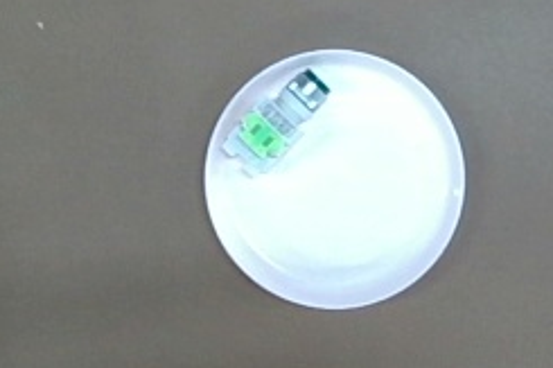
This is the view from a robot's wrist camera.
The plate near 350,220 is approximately 0.184 m in width.
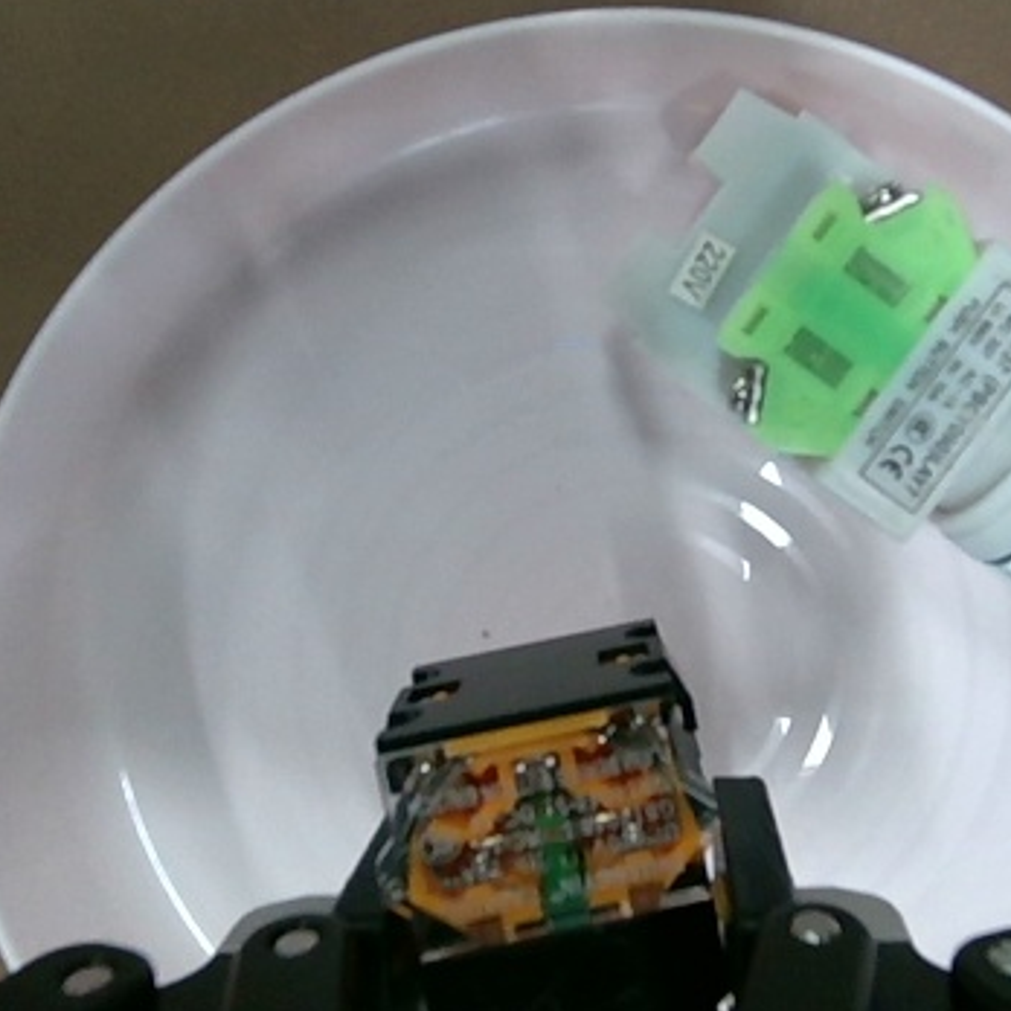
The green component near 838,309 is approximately 0.020 m in width.
